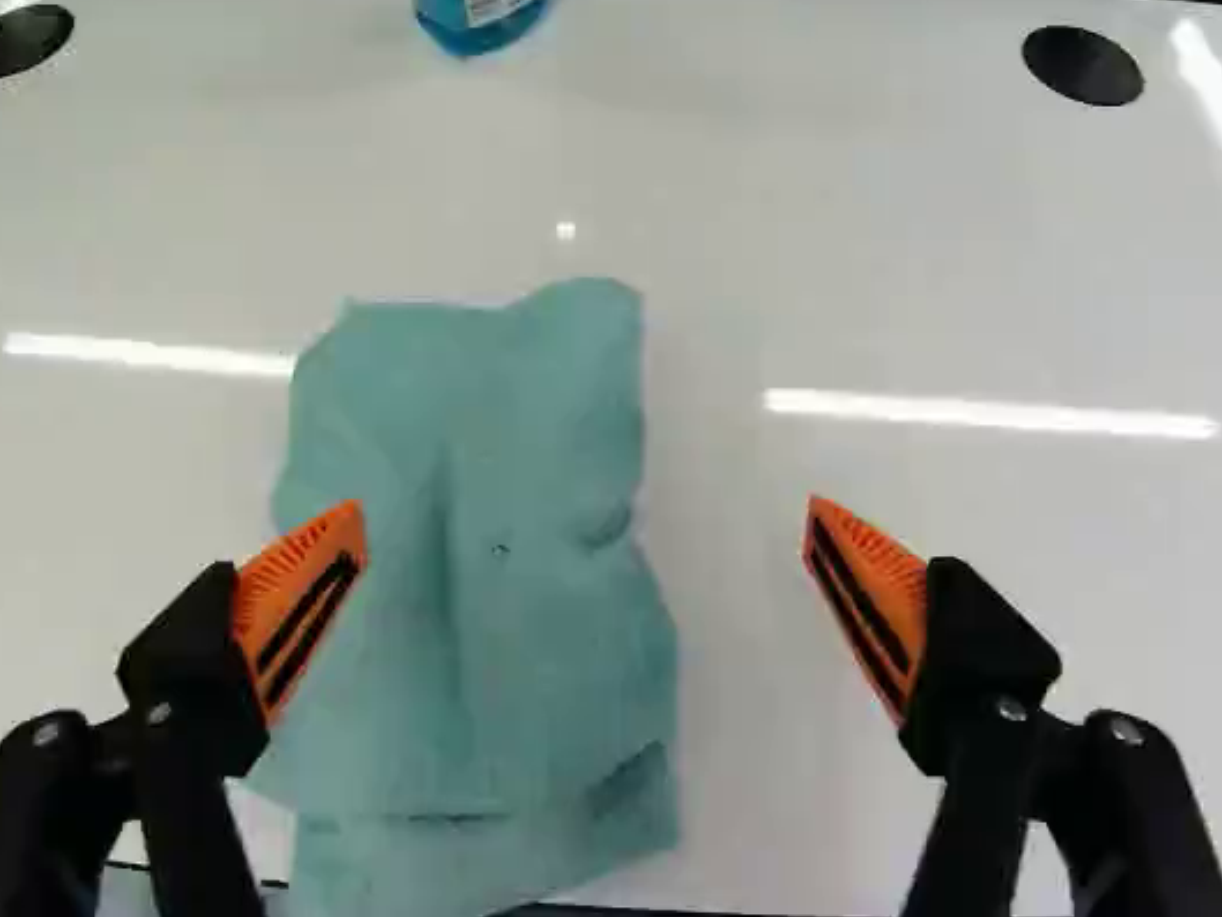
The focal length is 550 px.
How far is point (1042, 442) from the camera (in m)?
0.28
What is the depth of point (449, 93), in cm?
39.7
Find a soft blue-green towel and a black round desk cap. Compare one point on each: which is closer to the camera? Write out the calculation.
Soft blue-green towel: at (467, 756), depth ~ 20.7 cm
Black round desk cap: at (1073, 58), depth ~ 40.6 cm
Comparison: 20.7 < 40.6
Answer: soft blue-green towel
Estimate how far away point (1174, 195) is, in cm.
35.3
